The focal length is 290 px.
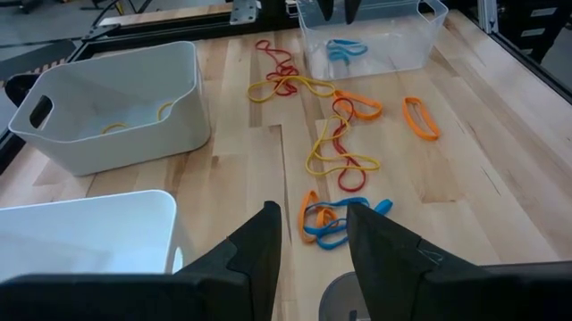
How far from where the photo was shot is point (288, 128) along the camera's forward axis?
1.225 ft

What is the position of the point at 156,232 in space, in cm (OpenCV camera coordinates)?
(-11.5, 6.1, 25.3)

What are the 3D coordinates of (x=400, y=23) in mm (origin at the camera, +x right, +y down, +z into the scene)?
(206, -257, 527)

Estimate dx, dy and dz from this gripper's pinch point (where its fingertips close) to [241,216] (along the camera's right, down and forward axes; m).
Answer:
(-0.057, 0.035, 0.184)

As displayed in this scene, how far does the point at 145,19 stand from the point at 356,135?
568mm

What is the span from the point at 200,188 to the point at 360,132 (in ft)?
0.659

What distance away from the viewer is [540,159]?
307 mm

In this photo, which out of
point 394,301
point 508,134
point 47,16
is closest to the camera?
point 394,301

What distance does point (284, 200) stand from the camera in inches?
11.86

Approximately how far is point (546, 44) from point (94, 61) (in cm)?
85.8

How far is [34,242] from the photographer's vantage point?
0.247 meters

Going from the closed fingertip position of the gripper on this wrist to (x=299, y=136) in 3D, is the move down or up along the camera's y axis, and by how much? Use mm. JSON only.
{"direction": "up", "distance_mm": 52}

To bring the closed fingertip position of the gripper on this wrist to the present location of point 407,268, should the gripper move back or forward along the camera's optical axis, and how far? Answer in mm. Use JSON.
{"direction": "back", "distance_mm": 47}

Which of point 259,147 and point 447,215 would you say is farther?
point 259,147

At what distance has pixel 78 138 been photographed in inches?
15.27

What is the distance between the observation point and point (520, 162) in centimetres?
30.6

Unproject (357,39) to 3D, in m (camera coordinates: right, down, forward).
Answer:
(0.094, -0.170, 0.394)

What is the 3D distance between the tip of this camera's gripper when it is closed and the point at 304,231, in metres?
0.169

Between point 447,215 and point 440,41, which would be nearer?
point 447,215

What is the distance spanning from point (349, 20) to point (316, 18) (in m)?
0.154

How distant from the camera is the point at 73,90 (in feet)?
1.276

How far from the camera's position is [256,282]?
0.063 metres

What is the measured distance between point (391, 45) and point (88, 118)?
44.4 cm

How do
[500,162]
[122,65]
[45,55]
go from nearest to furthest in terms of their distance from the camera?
[500,162] → [122,65] → [45,55]

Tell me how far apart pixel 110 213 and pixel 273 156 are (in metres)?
0.176

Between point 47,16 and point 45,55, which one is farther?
point 47,16

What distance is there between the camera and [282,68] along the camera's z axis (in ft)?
1.531
